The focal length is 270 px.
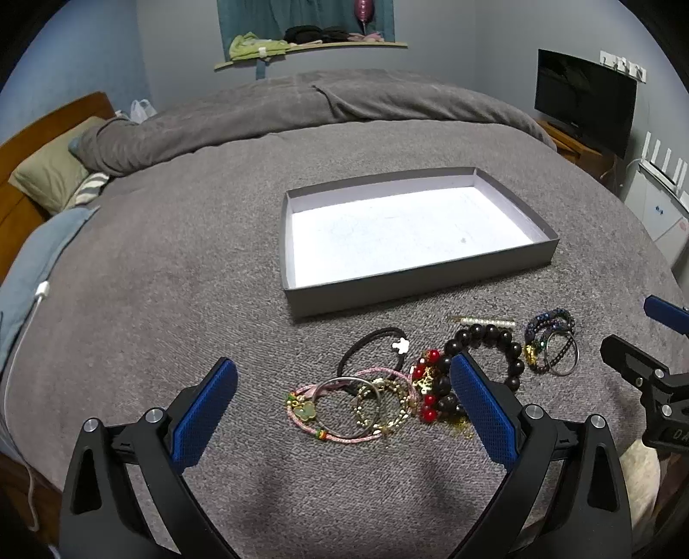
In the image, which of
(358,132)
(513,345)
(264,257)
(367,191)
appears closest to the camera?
(513,345)

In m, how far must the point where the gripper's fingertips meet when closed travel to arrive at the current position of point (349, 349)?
0.069

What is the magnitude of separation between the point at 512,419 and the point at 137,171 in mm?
1153

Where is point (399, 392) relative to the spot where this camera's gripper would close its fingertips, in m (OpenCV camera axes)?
(0.040, 0.043, 0.045)

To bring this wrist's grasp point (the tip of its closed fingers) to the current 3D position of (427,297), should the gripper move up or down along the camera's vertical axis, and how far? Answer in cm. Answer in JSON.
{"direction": "up", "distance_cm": 2.2}

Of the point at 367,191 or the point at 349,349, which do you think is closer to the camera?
the point at 349,349

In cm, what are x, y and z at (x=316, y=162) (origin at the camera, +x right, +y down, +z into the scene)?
(-5.6, -23.9, 48.4)

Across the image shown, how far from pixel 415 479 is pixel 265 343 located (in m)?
0.163

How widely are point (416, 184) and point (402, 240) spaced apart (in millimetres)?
121

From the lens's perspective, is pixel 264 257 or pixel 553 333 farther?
pixel 264 257

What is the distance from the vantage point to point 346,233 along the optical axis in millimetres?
313

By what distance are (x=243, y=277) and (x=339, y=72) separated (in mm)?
1273

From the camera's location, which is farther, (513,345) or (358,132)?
(358,132)

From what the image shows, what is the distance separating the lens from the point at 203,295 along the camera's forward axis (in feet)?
0.878

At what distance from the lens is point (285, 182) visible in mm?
437

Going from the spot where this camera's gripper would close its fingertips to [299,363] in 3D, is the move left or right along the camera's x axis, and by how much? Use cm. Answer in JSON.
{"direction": "left", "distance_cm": 3.5}

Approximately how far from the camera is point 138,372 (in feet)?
0.659

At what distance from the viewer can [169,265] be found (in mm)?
317

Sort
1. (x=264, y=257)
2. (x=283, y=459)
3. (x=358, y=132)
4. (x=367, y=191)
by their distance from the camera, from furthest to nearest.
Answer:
(x=358, y=132) → (x=367, y=191) → (x=264, y=257) → (x=283, y=459)

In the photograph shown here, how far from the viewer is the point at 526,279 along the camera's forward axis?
0.233 meters

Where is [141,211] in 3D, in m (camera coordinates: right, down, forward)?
(-0.465, -0.165, 0.459)

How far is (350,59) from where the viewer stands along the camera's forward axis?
64.42 inches

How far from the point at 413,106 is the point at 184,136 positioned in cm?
76.0

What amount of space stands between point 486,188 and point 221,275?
0.385 m

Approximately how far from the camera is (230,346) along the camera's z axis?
0.217 metres

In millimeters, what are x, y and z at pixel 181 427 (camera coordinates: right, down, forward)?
(-50, 44, 61)

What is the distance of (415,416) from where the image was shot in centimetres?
17.4
